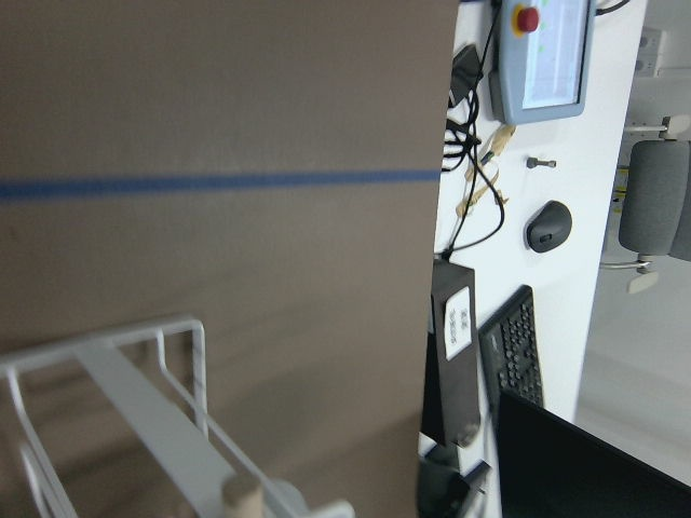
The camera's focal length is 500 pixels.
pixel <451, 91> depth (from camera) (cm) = 58.6
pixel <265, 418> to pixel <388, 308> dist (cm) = 14.7
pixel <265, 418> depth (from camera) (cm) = 39.3
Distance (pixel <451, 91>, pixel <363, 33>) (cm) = 24.5
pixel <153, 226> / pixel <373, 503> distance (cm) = 37.6
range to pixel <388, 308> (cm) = 46.2
